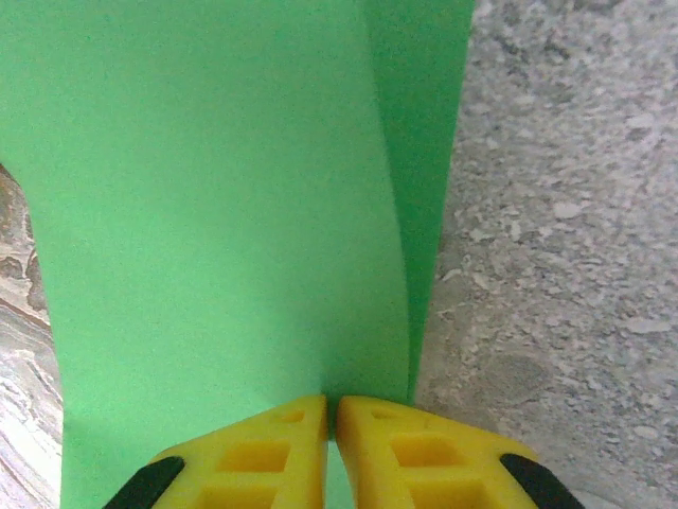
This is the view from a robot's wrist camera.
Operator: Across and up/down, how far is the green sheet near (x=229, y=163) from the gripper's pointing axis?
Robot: Left by 0.023 m / up by 0.054 m.
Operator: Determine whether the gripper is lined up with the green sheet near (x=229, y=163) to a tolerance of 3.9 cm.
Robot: No.
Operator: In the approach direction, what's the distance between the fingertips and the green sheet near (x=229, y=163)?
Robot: 0.011 m.
